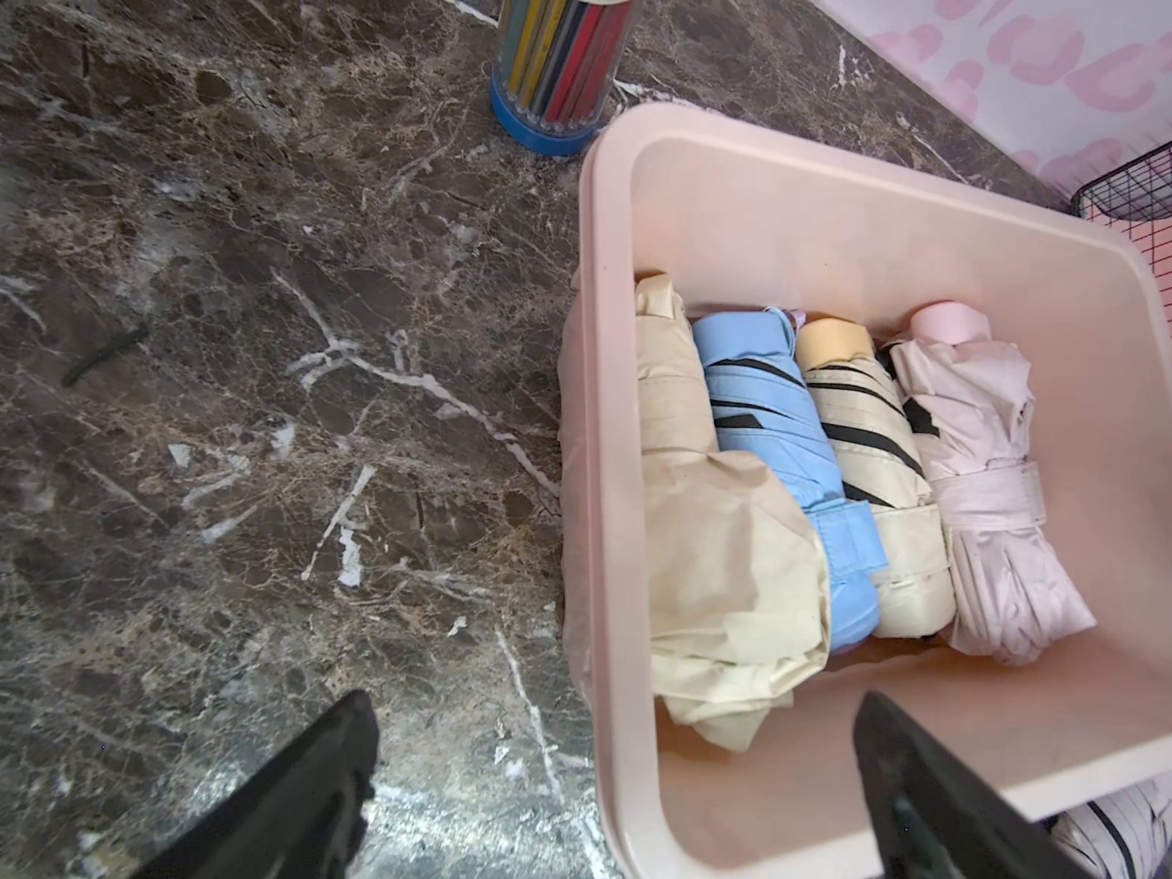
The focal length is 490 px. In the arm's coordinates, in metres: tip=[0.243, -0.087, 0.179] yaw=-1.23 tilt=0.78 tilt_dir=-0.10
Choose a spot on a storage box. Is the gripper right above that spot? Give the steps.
Storage box: at (769, 217)
Going straight down, the gripper lands at: (483, 619)
Offset right in the picture ≈ 0.085 m
Offset up in the picture ≈ 0.152 m
Picture right, in the arm's axes = (cos(yaw), sin(yaw)) = (cos(-1.23), sin(-1.23)) = (0.334, -0.942)
Picture up, in the arm's axes = (-sin(yaw), cos(yaw)) = (0.942, 0.334)
Move = offset right × picture right + offset up × picture up = 0.085 × (0.334, -0.942) + 0.152 × (0.942, 0.334) = (0.172, -0.029) m
New position = tip + move = (0.243, -0.087) + (0.172, -0.029) = (0.415, -0.116) m
Distance to move = √(0.172² + (-0.029)²) = 0.174 m
Lined up (within 0.02 m)? 0.174 ≥ 0.02, so no
